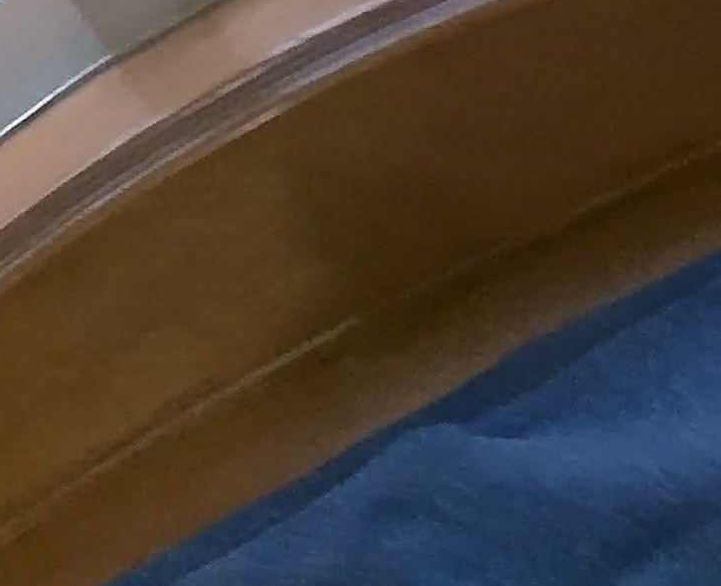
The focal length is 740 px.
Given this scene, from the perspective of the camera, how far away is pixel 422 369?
23.8 centimetres

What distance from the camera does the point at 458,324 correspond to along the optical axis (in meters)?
0.243

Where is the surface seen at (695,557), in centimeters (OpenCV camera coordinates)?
(7.3, 5.7, 14.3)

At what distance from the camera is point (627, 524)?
0.151 metres

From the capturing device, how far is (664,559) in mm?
146

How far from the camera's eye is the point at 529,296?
0.240 metres

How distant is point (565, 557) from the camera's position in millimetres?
153

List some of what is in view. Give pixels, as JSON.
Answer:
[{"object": "brown wooden worktop", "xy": [229, 355]}]

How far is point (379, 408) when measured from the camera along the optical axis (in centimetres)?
23.3

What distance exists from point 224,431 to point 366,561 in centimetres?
9.5

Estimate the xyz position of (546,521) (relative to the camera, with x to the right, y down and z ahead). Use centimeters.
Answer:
(4.2, 5.1, 15.8)

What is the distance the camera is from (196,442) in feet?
0.824
